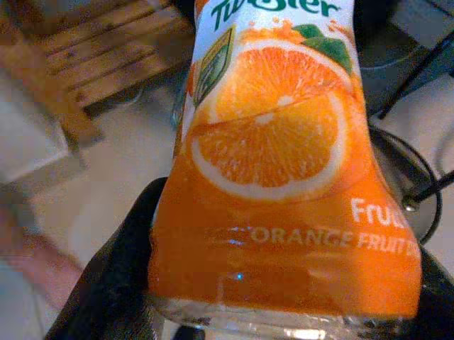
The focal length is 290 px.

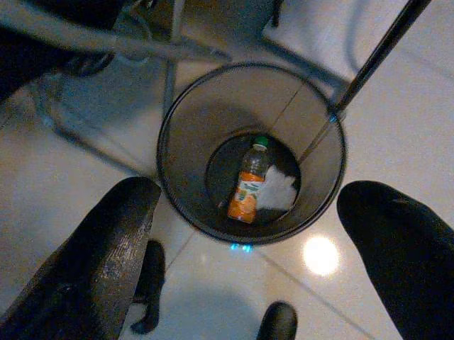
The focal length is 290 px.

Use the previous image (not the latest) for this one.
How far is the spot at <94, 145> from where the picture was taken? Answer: 84.2cm
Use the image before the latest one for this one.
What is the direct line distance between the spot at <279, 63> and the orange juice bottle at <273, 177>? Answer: 2.6cm
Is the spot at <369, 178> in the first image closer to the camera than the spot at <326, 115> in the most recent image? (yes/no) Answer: yes
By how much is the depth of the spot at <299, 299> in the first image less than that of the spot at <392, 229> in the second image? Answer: 2.0cm
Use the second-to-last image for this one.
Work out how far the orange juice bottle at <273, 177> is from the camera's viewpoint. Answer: 5.9cm
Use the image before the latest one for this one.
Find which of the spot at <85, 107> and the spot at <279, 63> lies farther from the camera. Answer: the spot at <85, 107>
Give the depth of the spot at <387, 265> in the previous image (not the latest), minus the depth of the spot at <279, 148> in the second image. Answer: -53.0cm
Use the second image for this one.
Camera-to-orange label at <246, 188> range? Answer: 55.7cm
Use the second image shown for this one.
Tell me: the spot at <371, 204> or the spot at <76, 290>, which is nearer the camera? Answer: the spot at <76, 290>
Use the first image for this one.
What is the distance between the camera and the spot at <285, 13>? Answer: 6.8cm
